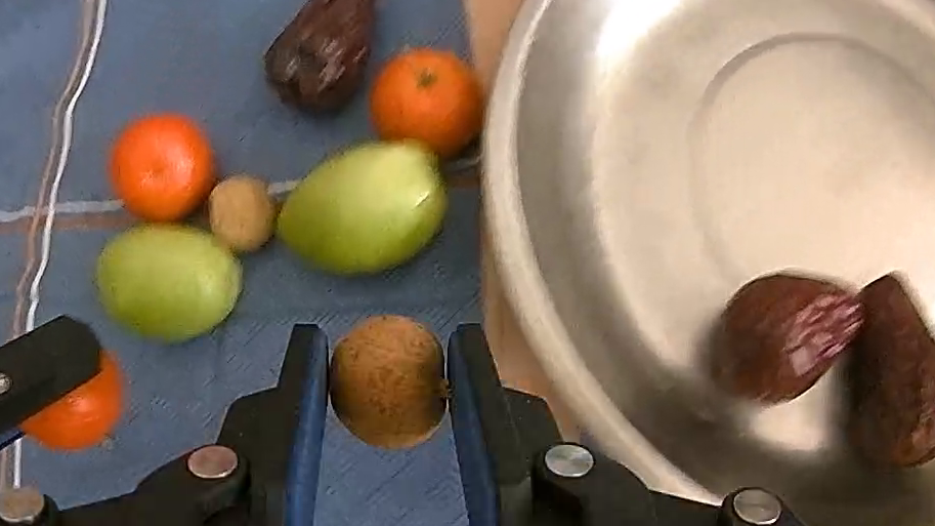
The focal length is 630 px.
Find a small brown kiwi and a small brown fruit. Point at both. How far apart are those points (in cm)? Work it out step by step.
Small brown kiwi: at (389, 380), depth ≈ 11.0 cm
Small brown fruit: at (243, 211), depth ≈ 20.4 cm
Gap across the image ≈ 5.4 cm
Depth gap = 20.4 - 11.0 = 9.4 cm
Distance = √(gap across the image² + depth gap²) = √(5.4² + 9.4²) = 10.8 cm
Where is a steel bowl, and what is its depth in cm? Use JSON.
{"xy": [589, 11], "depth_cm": 19.4}
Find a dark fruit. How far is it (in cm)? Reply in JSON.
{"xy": [323, 57], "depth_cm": 20.9}
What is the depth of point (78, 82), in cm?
28.5
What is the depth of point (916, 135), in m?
0.157
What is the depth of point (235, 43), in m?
0.258
